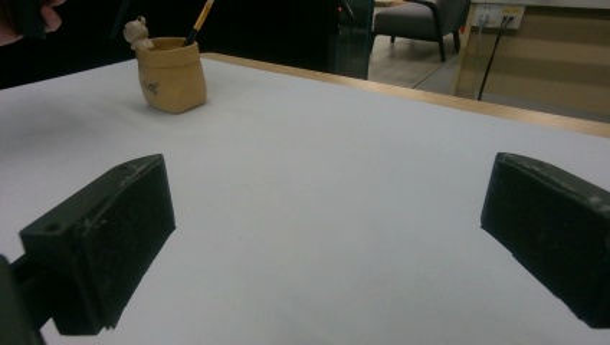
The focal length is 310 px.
1. Camera distance of point (505, 212)?
A. 48 mm B. 83 mm
B
2. What's the camera depth reading for point (587, 176)?
A. 426 mm B. 260 mm
B
3. Point (367, 283) vs point (436, 145): is the first one farther from the camera?
A. Yes B. No
B
4. Compute the depth of point (537, 212) in camera coordinates.
A. 74 mm B. 125 mm
A
5. Give me the depth of point (19, 32).
A. 315 mm B. 679 mm C. 146 mm
A
